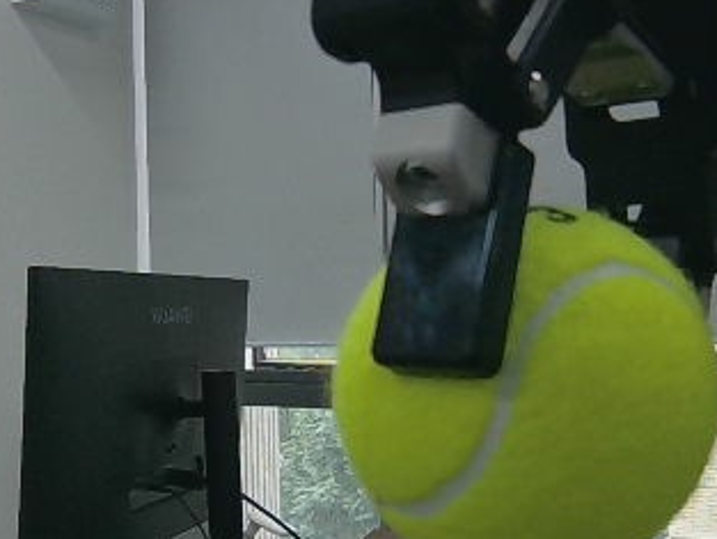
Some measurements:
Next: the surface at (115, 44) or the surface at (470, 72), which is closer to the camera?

The surface at (470, 72).

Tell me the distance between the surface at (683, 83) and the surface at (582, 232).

Approx. 62 mm.

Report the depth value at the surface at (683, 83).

Approx. 232 mm.

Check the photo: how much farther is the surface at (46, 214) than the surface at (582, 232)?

Approx. 2493 mm.

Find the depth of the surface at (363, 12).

Approx. 165 mm.

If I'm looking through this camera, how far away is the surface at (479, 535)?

Approx. 174 mm.

